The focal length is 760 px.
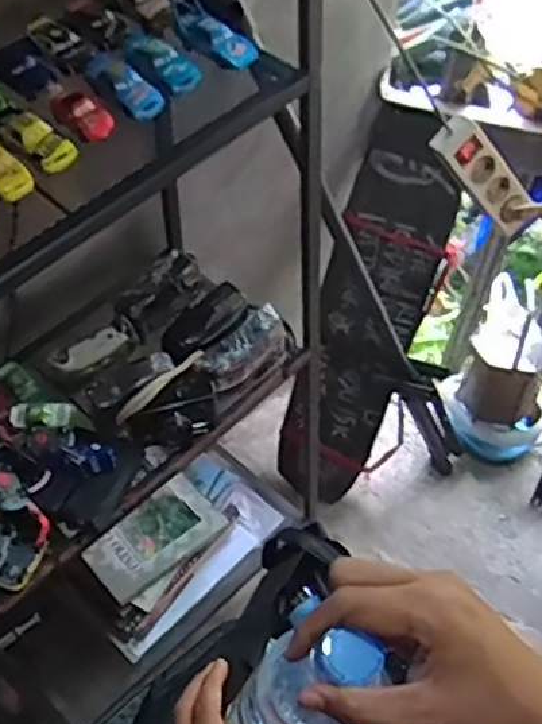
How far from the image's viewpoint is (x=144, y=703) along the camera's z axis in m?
0.960

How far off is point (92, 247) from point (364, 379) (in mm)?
709

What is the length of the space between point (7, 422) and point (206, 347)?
0.273 m

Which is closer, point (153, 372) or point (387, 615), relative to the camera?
point (387, 615)

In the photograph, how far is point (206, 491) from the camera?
52.80 inches

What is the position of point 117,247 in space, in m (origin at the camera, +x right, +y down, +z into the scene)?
(-0.220, -0.155, 1.118)

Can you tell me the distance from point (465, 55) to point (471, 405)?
27.84 inches

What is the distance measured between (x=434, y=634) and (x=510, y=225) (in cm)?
92.1

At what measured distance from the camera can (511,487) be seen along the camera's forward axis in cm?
177.2

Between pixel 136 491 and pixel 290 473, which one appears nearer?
pixel 136 491

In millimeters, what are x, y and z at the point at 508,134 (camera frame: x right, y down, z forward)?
(412, -381, 1428)

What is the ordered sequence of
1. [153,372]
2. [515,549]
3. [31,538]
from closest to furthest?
[31,538], [153,372], [515,549]

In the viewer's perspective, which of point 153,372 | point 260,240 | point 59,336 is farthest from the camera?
point 260,240

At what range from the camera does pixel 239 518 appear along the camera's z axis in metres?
1.406

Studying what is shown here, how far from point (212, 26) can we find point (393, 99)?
0.692 m

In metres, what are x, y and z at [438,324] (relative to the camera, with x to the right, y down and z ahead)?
(0.427, -0.080, 2.004)

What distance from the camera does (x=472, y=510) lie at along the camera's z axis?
1.664m

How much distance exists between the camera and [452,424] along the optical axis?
1.779 metres

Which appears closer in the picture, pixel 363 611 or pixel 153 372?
pixel 363 611

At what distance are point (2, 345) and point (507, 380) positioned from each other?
3.491ft

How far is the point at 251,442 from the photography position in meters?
1.746

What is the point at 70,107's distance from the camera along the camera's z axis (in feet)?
2.382

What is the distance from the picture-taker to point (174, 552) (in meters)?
1.251
